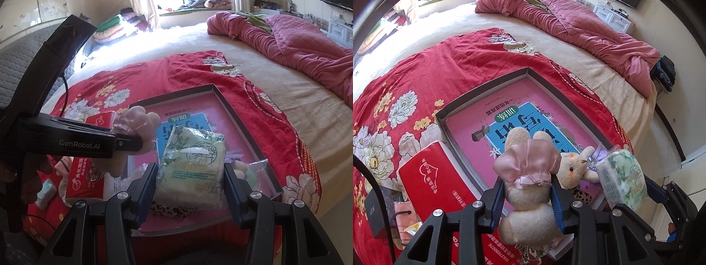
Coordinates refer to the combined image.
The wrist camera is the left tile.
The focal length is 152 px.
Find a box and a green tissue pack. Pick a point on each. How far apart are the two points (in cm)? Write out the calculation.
Box: pixel (233, 111), depth ≈ 30.0 cm
Green tissue pack: pixel (194, 167), depth ≈ 10.8 cm
Offset across the image ≈ 10.4 cm
Depth offset = 30.0 − 10.8 = 19.2 cm
Total distance = √(offset across the image² + depth offset²) = √(10.4² + 19.2²) = 21.8 cm
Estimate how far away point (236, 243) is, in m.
0.168
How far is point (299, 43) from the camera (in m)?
0.456
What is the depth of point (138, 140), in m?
0.172
